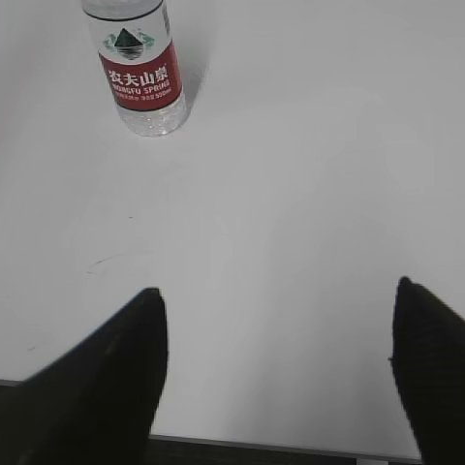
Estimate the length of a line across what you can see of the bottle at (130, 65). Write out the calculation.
Physical size ≈ 6.0 cm
Edge pixels: (104, 71), (176, 56)
Apparent size = √((176 - 104)² + (71 - 56)²) = 74 px
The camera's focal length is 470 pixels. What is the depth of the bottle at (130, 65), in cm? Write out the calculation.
Depth = focal length × physical size / apparent size = 470 × 6.0 / 74 = 38.1 cm
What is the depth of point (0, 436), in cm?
6.4
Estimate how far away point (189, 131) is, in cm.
46.7
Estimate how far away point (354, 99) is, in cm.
49.8
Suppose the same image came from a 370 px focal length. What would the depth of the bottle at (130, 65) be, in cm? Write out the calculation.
Depth = focal length × physical size / apparent size = 370 × 6.0 / 74 = 30.0 cm
